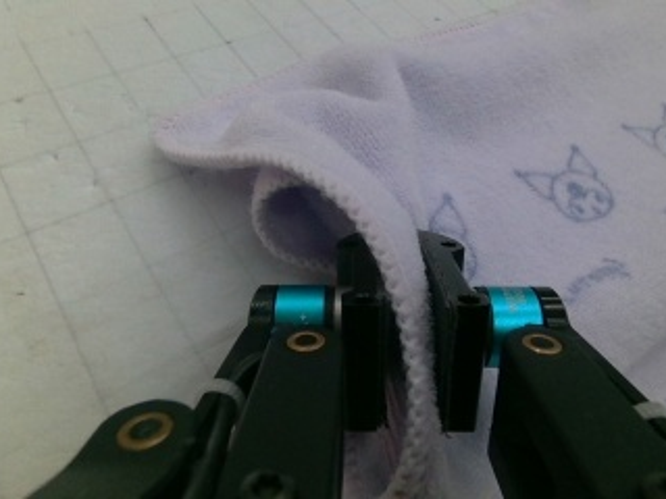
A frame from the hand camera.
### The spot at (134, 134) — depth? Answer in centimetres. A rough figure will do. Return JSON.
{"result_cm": 13}

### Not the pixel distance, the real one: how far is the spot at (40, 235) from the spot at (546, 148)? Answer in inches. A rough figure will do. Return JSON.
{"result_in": 6}

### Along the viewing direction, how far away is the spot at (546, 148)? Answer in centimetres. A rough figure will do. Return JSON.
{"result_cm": 15}

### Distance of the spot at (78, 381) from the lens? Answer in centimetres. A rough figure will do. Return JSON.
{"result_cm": 10}

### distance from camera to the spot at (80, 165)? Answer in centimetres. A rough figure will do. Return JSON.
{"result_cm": 13}

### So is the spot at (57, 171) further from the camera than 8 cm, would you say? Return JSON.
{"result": true}

